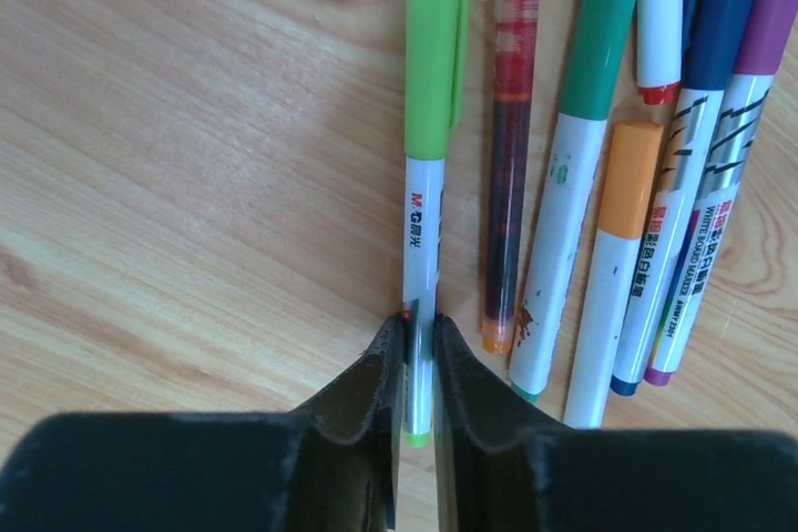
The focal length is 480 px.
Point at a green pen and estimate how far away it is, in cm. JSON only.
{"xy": [433, 93], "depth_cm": 11.0}
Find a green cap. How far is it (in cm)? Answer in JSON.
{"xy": [603, 22], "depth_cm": 10.9}
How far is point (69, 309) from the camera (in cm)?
13.9
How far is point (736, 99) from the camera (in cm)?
12.0
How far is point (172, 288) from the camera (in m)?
0.139
